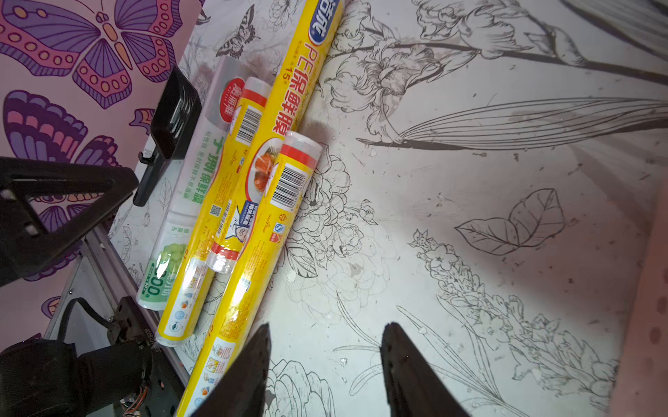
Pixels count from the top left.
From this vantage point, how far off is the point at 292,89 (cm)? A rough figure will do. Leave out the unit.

24

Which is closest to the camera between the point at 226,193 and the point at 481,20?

point at 481,20

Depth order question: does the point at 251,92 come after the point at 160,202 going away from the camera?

No

